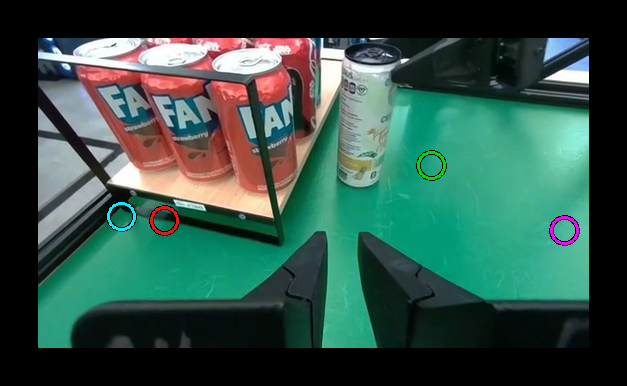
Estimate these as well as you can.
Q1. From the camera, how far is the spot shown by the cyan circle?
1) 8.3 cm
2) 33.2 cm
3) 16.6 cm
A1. 2) 33.2 cm

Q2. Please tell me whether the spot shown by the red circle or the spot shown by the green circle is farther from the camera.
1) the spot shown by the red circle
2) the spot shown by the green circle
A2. 2) the spot shown by the green circle

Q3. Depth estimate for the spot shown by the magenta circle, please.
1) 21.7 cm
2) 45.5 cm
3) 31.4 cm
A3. 3) 31.4 cm

